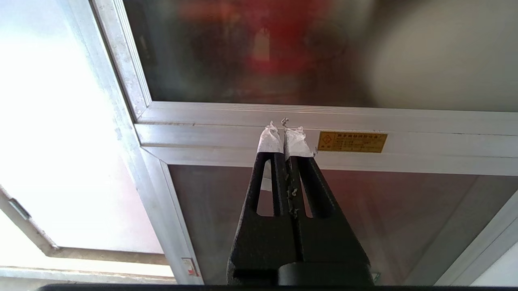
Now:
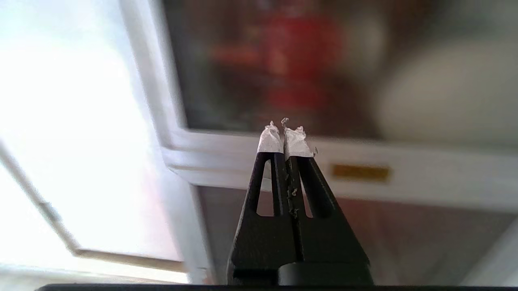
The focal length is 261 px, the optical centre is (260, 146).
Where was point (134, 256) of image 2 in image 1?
[114, 251]
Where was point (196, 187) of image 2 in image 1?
[172, 167]
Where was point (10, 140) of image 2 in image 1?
out of view
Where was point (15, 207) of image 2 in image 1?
out of view
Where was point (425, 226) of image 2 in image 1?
[417, 199]
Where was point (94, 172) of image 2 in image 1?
[64, 162]
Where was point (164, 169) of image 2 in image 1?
[136, 147]
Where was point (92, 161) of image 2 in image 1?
[60, 149]
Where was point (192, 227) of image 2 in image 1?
[172, 212]
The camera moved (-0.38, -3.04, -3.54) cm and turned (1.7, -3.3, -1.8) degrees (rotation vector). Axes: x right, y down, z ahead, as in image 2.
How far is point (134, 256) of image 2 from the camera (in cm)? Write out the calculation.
Same point in image 1: (114, 251)
Lens distortion: small
Corrected for the turn = (114, 251) rotated by (-1.7, 3.3, 1.8) degrees = (128, 252)
Shift in x = 128 - 134 = -6 px, too small to triangulate
Estimated depth ≈ 109.0 cm
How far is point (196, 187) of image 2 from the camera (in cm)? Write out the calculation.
Same point in image 1: (172, 167)
Lens distortion: small
Corrected for the turn = (172, 167) rotated by (-1.7, 3.3, 1.8) degrees = (188, 172)
Shift in y = 172 - 187 = -15 px
Pixels from centre = 172 - 146 = 26 px
Depth = (focal length · move down - pixels from centre · move ahead) / shift = (261 · (-3.04) - 26 · (-3.54)) / (-15) = (-793.44 - (-92.04)) / (-15) = -701.4 / (-15) = 46.8 cm
